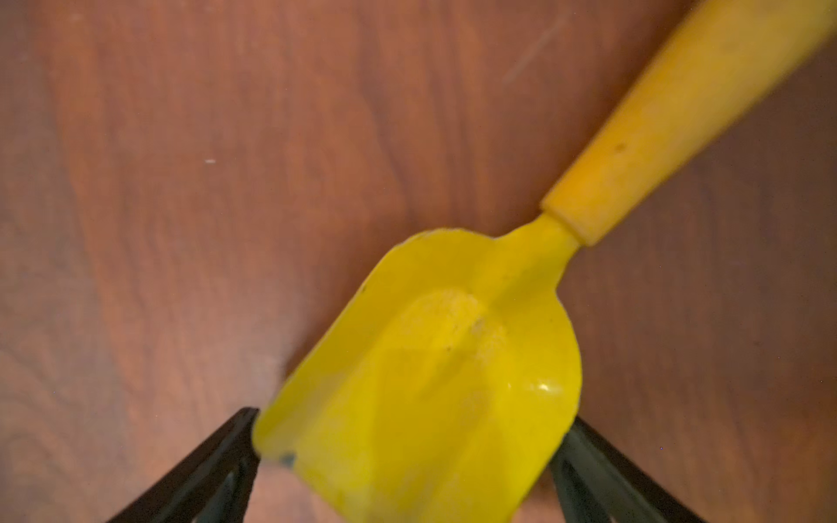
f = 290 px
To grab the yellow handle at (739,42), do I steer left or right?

right

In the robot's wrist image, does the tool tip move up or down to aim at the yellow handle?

up

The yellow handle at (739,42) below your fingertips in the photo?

no

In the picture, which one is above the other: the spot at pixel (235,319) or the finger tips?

the spot at pixel (235,319)

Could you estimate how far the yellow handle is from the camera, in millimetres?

67

